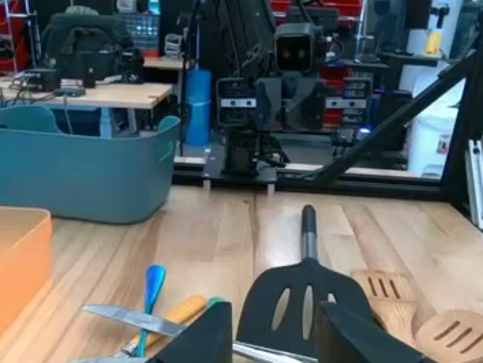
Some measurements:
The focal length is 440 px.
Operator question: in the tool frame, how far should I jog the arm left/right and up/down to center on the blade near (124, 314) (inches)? left 4.2 inches, down 5.1 inches
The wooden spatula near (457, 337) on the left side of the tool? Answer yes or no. no
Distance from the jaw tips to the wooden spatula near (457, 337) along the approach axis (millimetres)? 255 millimetres
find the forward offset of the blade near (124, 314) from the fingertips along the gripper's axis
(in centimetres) 24.4 centimetres
